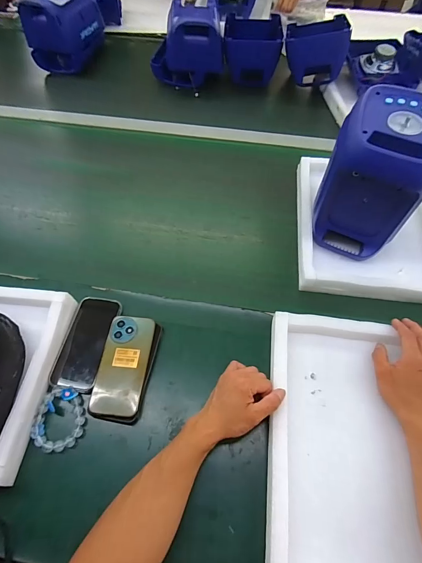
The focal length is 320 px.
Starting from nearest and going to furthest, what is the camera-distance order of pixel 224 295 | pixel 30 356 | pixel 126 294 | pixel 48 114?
1. pixel 30 356
2. pixel 126 294
3. pixel 224 295
4. pixel 48 114

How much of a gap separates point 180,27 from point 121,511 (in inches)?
44.73

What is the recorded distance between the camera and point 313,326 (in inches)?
21.08

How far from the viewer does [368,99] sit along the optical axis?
51.9 centimetres

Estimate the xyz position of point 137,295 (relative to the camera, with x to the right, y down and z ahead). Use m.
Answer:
(-0.138, 0.027, 0.593)

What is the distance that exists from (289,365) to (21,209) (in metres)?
0.675

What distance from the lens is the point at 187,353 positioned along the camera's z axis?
0.536 metres

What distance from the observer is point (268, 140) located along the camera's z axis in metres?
0.938

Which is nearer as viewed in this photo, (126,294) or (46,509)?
(46,509)

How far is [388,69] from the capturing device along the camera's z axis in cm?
94.5

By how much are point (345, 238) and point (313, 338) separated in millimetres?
242

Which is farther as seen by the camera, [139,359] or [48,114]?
[48,114]

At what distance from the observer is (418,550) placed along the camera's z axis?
0.364 m

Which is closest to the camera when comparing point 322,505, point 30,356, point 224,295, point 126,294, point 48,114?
point 322,505

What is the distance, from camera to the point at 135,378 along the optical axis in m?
0.499

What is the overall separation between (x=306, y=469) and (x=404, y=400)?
16.8 centimetres

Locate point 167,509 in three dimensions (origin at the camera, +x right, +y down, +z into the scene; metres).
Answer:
(-0.053, 0.282, 0.393)

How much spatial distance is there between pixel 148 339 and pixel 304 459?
0.296m

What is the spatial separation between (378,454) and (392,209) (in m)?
0.376

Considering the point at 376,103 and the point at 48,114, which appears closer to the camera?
the point at 376,103

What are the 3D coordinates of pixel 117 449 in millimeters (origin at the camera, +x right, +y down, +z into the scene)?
(-137, 246, 464)

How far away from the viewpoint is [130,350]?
52.3 centimetres

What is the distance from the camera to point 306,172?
75.8cm
